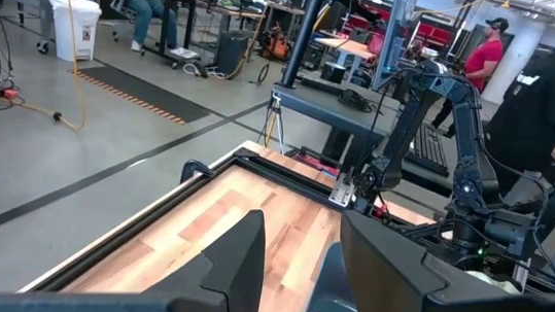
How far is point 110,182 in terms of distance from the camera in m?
2.090

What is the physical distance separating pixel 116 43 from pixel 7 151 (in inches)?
124.13

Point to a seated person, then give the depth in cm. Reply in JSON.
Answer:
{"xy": [152, 7], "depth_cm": 439.8}

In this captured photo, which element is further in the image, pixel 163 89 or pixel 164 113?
pixel 163 89

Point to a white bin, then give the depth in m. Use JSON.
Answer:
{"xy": [77, 28], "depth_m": 3.566}

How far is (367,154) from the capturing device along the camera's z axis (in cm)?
114.6

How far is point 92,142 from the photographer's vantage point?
243.8cm

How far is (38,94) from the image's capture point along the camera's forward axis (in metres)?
2.863

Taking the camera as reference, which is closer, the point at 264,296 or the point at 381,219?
the point at 264,296

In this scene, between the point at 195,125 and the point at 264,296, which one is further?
the point at 195,125

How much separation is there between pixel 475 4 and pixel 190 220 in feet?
17.455

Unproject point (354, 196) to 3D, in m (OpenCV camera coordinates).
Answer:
(0.205, 0.111, 0.900)

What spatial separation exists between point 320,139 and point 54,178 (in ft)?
7.794

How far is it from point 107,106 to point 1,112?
0.768 meters

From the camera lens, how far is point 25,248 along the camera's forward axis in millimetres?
1515

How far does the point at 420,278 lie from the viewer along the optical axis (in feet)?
0.206

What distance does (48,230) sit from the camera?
5.363ft

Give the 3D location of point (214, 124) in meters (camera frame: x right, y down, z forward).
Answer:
(-0.629, -0.312, 3.295)

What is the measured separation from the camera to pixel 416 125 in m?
0.749
